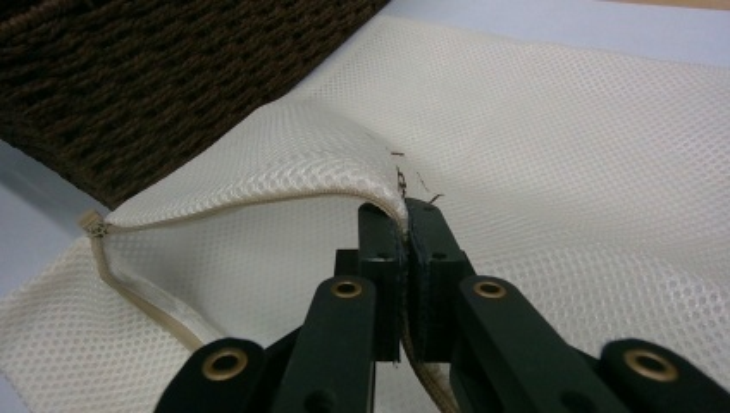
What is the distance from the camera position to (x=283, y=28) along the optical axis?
0.922 feet

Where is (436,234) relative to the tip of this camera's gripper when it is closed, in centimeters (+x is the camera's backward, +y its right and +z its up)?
(2.4, 0.8, 0.0)

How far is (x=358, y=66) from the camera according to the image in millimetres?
315

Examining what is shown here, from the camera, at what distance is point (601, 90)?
24.5 centimetres

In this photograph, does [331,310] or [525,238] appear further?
[525,238]

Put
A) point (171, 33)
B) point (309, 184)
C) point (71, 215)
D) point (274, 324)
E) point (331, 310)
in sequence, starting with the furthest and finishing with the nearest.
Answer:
point (71, 215) > point (171, 33) > point (274, 324) > point (309, 184) > point (331, 310)

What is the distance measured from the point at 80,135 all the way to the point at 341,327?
0.703 feet

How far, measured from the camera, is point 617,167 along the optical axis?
0.208 m

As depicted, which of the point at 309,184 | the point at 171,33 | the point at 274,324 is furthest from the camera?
the point at 171,33

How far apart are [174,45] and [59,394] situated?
0.613 ft

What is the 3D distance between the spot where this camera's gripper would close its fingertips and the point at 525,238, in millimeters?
103

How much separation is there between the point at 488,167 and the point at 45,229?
0.295m

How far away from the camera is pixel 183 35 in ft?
0.735

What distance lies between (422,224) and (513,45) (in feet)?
0.834

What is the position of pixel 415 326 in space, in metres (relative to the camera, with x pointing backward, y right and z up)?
(-0.082, 0.011, -0.026)

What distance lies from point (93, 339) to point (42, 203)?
17.2 cm

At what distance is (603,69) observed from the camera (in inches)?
10.02

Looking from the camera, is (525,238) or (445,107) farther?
(445,107)

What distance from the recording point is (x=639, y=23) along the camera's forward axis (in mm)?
294

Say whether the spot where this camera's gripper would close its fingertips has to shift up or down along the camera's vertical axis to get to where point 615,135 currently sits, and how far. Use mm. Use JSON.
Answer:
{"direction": "up", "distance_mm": 49}

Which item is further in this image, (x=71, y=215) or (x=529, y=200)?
(x=71, y=215)

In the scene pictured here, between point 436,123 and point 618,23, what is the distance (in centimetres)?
18.4

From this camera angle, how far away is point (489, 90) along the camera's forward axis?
10.50 inches

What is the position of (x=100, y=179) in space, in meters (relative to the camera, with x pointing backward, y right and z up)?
(-0.217, -0.154, 0.015)

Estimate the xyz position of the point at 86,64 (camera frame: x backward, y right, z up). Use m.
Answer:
(-0.192, -0.143, 0.073)

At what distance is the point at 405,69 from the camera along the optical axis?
300 millimetres

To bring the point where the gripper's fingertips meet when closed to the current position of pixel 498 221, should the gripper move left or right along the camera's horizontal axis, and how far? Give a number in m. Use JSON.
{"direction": "right", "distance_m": 0.063}
